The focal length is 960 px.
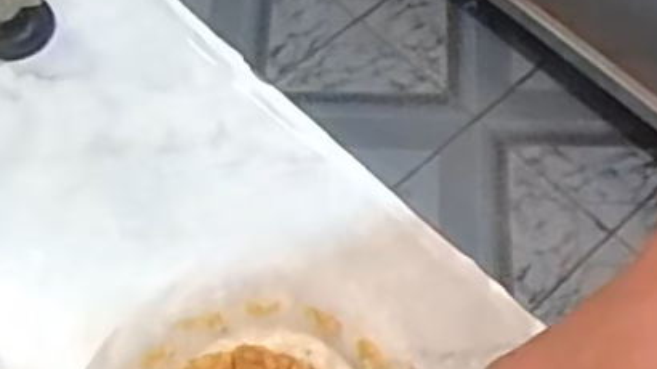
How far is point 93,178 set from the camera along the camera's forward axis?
2.296 feet

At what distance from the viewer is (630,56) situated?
156.7cm

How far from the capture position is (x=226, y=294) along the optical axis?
0.64 m

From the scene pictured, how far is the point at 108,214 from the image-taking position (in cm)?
68.4

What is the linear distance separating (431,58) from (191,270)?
1092 mm

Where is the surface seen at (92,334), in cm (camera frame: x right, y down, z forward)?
(-15.4, 9.8, 64.1)

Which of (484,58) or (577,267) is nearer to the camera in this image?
(577,267)

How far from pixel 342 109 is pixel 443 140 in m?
0.18

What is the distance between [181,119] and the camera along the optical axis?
71.1 cm

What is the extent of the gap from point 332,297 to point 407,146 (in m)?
0.96

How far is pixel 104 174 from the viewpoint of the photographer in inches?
27.60

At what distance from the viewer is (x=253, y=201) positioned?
685 mm

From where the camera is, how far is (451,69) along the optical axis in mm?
1666

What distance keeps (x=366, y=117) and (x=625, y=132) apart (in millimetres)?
435

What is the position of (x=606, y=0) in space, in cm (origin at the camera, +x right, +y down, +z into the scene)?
(45.4, -29.9, 154.7)

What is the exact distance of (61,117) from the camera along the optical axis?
2.379ft

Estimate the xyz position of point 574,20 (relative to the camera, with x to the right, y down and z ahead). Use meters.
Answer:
(0.404, -0.270, 1.560)

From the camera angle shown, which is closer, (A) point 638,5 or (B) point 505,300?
(B) point 505,300

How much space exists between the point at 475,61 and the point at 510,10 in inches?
4.24

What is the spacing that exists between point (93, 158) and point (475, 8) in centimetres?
113.8

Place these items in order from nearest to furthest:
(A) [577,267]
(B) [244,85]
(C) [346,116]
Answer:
(B) [244,85]
(A) [577,267]
(C) [346,116]

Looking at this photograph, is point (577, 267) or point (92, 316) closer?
point (92, 316)

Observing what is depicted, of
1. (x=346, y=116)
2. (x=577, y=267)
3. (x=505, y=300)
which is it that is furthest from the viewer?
(x=346, y=116)
